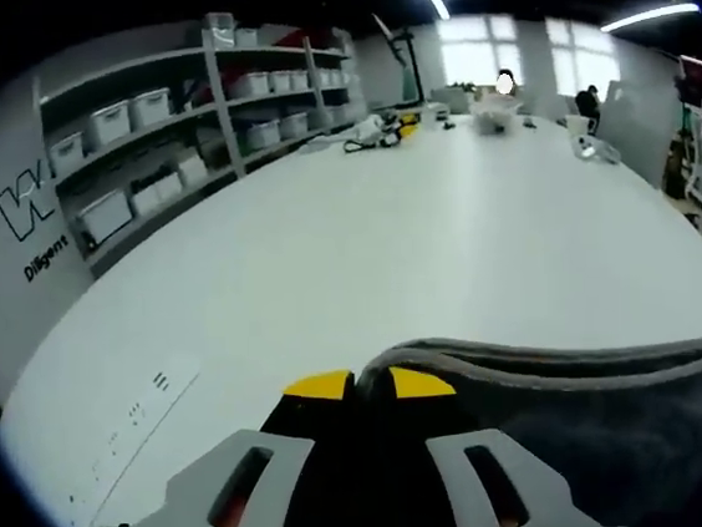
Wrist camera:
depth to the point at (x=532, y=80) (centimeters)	325
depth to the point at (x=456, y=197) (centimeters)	33
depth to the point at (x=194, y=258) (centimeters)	37
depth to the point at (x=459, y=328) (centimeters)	16
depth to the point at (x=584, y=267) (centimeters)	16
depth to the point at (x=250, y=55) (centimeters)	195
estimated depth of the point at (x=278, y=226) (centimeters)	39
